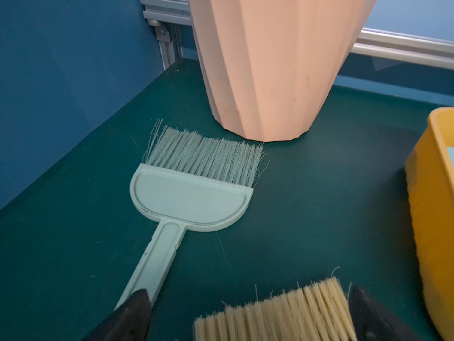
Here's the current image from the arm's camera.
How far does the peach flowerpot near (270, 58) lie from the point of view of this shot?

171 millimeters

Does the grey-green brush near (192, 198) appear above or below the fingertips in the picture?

above

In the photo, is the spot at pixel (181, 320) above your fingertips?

no

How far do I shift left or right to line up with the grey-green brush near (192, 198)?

51 millimeters to the left

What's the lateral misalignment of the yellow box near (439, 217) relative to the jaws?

138 millimeters to the right

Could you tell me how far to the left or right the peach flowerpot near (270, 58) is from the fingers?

17 millimeters to the right

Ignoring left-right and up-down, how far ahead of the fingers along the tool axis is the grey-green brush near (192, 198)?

87 millimeters

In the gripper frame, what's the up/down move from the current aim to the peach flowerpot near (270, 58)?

90 millimeters up

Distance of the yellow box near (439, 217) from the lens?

147 millimeters

